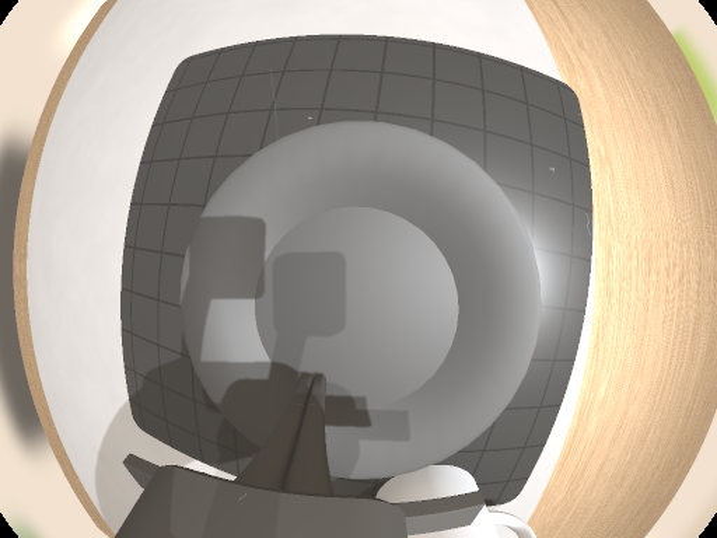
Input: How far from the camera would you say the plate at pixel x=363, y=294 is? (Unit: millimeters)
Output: Approximately 130 millimeters.
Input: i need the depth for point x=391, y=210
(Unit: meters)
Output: It's about 0.128 meters away.
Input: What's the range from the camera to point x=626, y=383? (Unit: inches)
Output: 35.7 inches, roughly.
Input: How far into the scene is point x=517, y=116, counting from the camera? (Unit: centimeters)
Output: Close to 12.7 centimeters.
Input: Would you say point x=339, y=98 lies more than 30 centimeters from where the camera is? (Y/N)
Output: N.
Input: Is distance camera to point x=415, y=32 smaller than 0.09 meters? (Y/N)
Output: N.
